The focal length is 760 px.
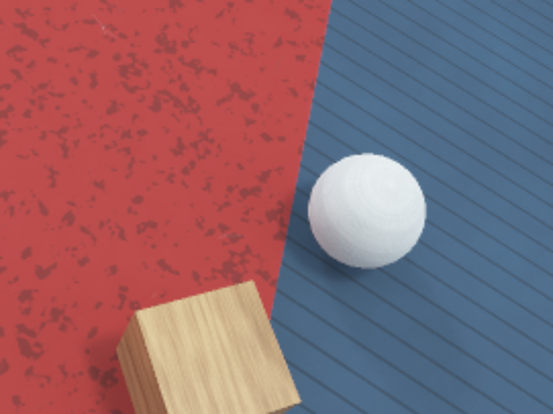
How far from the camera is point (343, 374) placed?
28.4cm

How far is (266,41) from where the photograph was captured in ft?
1.130

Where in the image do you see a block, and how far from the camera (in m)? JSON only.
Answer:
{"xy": [205, 370], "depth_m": 0.225}

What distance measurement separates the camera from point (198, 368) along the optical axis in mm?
225

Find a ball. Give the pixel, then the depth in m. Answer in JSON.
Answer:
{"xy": [366, 211], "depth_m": 0.272}

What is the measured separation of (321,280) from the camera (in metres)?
0.299

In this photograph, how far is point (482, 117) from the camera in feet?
1.201

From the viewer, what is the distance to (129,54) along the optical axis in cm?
31.7
